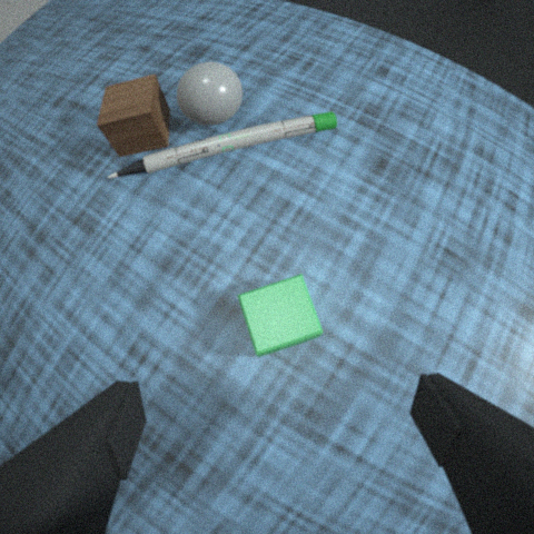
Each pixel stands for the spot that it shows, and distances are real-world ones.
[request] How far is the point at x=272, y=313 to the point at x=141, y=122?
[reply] Around 129 mm.
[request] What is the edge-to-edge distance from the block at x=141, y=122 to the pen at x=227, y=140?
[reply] Around 8 mm.
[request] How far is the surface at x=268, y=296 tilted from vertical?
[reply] Around 90 deg.
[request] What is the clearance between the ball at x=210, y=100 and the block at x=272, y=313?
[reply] Around 103 mm.
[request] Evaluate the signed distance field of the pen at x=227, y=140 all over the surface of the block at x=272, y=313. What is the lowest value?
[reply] Around 86 mm.
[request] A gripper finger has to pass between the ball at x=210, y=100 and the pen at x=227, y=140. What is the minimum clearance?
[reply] Around 8 mm.
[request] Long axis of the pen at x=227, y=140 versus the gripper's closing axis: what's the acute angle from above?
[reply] Around 12 deg.
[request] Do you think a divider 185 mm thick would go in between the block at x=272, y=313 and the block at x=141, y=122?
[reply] No.
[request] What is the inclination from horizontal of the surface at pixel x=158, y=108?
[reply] Around 90 deg.
